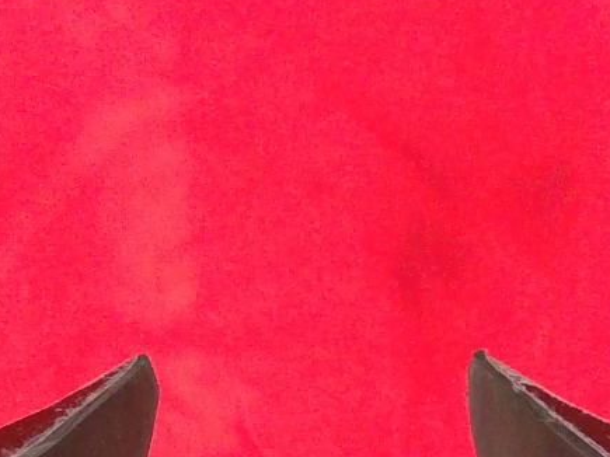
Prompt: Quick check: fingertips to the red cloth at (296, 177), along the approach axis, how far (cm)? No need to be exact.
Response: about 10 cm

